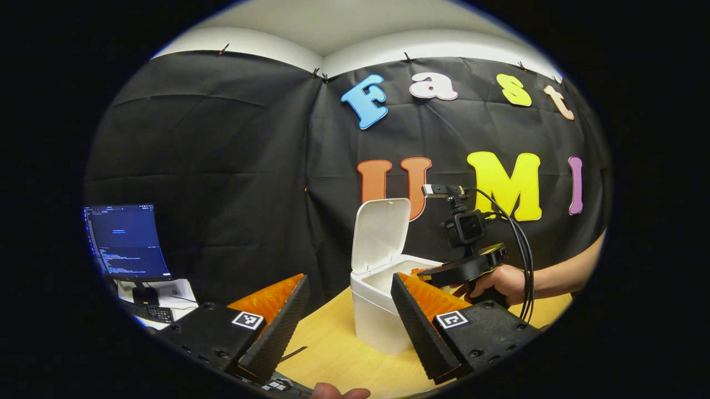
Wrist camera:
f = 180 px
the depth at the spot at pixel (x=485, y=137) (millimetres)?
Somewhere near 498 mm.
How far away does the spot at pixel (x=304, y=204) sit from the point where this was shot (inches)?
33 in.
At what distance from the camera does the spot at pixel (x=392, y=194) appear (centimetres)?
It's roughly 68 cm from the lens.
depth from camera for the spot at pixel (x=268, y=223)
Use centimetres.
Looks like 69 cm.
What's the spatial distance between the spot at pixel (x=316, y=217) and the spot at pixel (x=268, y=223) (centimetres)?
Somewhere around 23 cm.
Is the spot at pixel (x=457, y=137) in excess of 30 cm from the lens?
Yes
